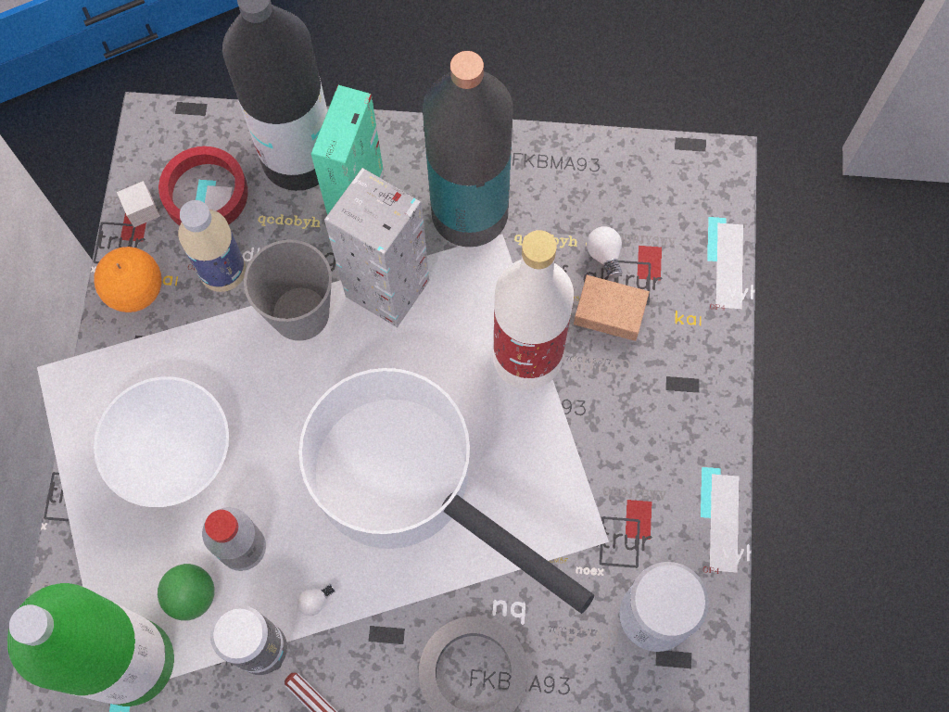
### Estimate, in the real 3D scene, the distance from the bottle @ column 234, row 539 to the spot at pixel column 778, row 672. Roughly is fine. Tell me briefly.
It's about 1.3m.

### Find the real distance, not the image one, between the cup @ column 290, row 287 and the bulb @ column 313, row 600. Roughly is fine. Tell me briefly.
About 0.3m, straight-line.

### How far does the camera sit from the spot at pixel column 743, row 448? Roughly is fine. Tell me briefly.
Somewhere near 1.4m.

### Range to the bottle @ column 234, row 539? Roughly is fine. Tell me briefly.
Estimated at 1.2m.

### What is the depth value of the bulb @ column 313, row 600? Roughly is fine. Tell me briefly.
About 1.3m.

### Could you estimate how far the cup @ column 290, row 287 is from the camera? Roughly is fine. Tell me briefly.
1.4m or so.

